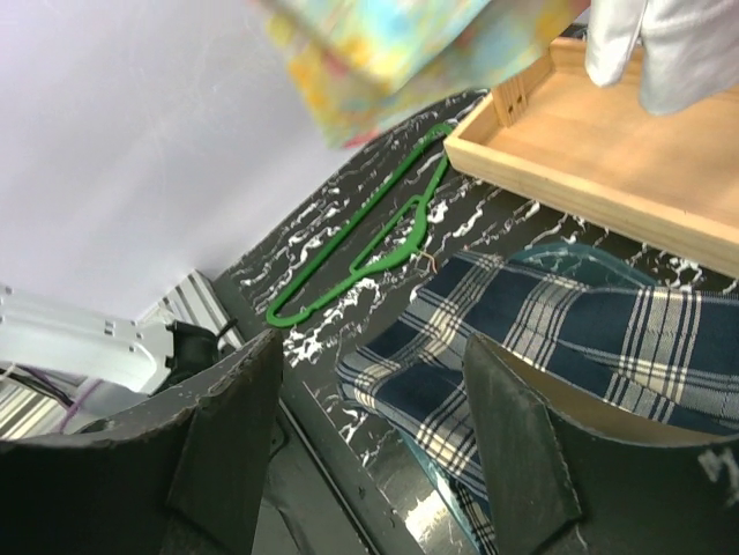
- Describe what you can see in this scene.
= Your dark gripper fingers are at the bottom of the view, above a black marbled surface holding a green clothes hanger, a navy and cream plaid cloth and a light wooden tray or box. A brightly patterned, blurry cloth hangs at the top, and a white robotic-looking part is at the left. There is also something white and shiny over the wooden tray at the upper right.
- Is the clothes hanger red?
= No, the clothes hanger is green.
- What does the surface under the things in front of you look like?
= It is a black surface with white, marble-like veins.
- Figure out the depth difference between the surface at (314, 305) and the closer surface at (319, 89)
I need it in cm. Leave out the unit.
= 27.7
